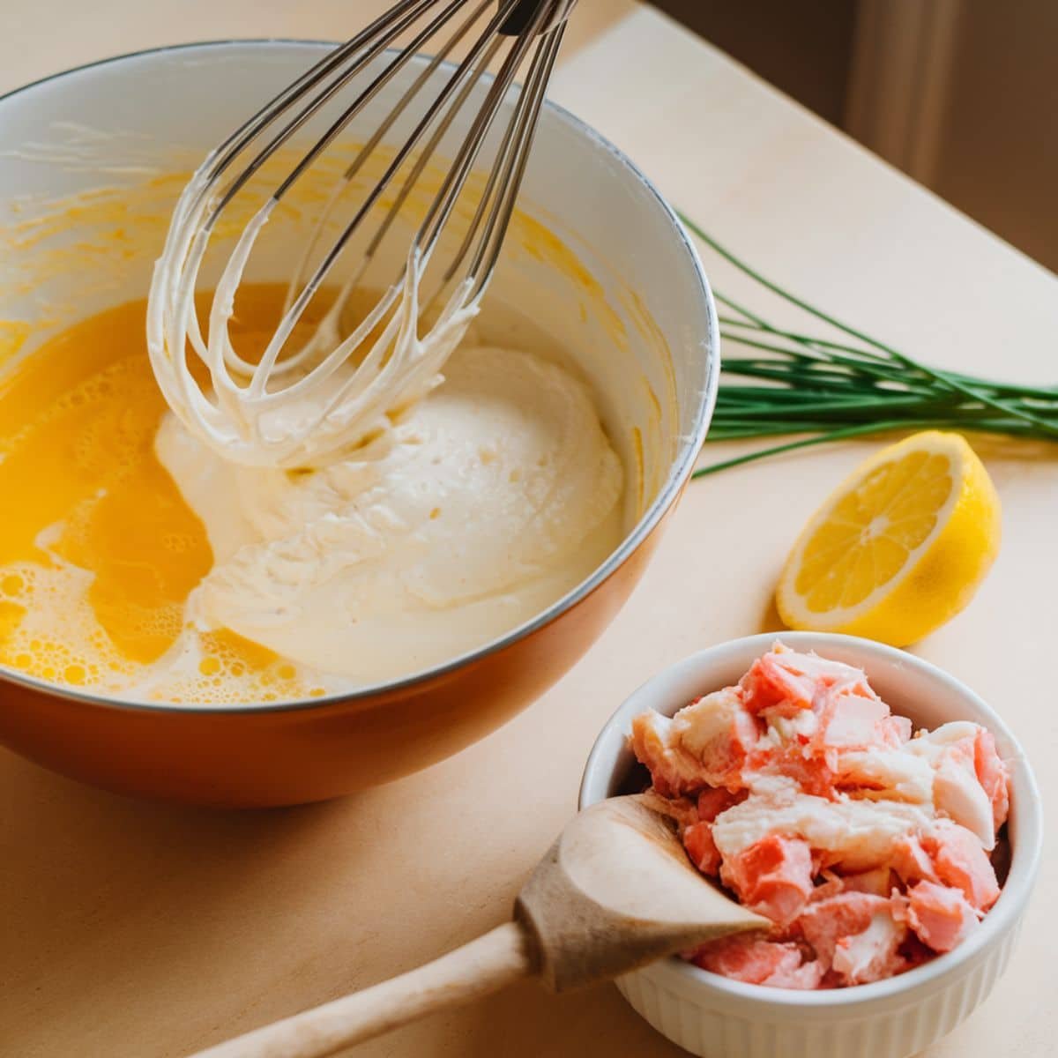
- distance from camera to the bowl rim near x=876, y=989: 0.365 metres.
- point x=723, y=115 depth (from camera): 0.616 metres.
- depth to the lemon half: 0.458 metres.
